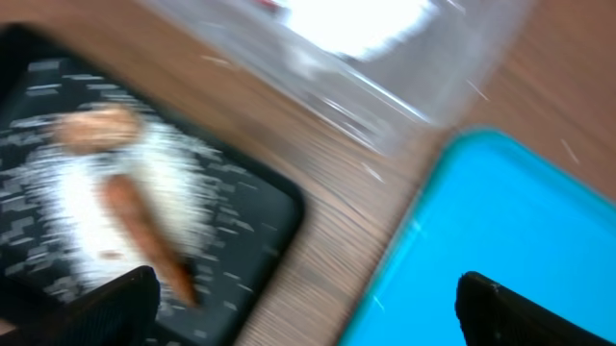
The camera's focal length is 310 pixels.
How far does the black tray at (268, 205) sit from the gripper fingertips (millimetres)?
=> 186 millimetres
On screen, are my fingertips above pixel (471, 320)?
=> yes
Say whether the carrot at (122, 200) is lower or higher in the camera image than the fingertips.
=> higher
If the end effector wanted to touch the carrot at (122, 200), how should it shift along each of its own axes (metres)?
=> 0.142 metres left / 0.050 metres down / 0.133 metres forward
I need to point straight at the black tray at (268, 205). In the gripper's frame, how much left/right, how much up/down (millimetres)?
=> 36 millimetres left / 75 millimetres down
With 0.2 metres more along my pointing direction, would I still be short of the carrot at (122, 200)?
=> no
